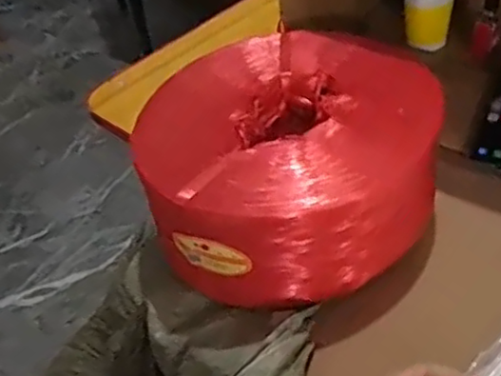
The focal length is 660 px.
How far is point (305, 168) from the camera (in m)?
0.577
